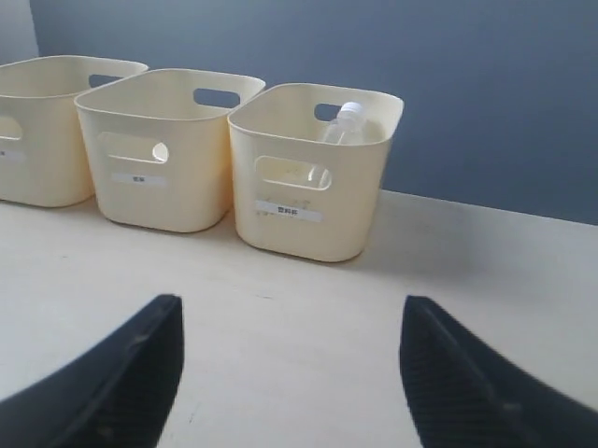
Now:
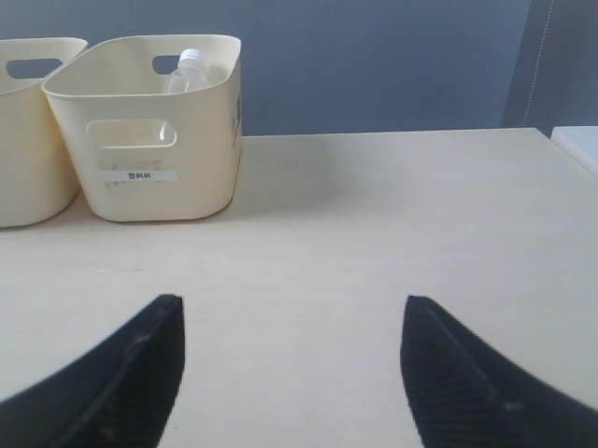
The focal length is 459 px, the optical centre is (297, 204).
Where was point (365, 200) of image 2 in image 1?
[503, 284]
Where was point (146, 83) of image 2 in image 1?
[305, 126]
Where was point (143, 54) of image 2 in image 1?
[309, 100]
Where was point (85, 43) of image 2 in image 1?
[263, 83]
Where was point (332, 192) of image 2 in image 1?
[466, 267]
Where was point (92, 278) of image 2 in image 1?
[228, 294]
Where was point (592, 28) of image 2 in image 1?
out of view
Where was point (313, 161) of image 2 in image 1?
[450, 229]
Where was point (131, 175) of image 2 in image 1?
[280, 209]
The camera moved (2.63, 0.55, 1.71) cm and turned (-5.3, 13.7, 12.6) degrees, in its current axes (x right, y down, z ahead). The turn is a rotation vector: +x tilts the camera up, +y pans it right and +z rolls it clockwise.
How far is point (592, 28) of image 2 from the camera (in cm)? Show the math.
Same point in image 1: out of view, so can't triangulate
Estimated depth ≈ 81.6 cm
